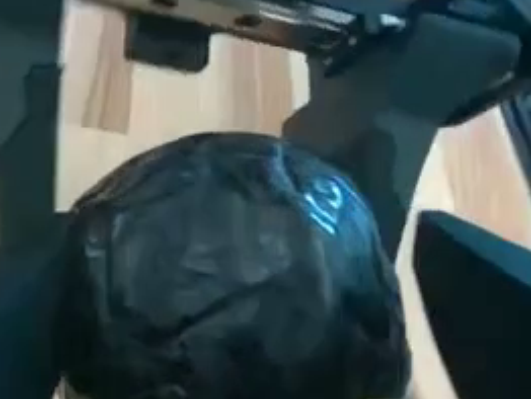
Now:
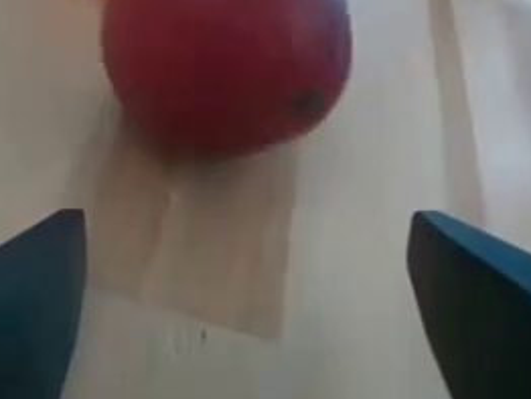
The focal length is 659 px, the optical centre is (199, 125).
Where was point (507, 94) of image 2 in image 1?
hidden
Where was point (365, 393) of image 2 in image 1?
out of view
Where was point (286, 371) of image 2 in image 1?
out of view
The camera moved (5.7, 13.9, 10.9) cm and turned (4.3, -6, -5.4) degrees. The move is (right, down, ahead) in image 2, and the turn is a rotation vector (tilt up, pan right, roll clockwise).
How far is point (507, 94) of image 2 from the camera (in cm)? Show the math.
Same point in image 1: hidden, so can't triangulate
Depth by eye ≈ 17.6 cm
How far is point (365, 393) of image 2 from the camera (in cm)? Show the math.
Same point in image 1: out of view, so can't triangulate
Depth by eye ≈ 10.9 cm
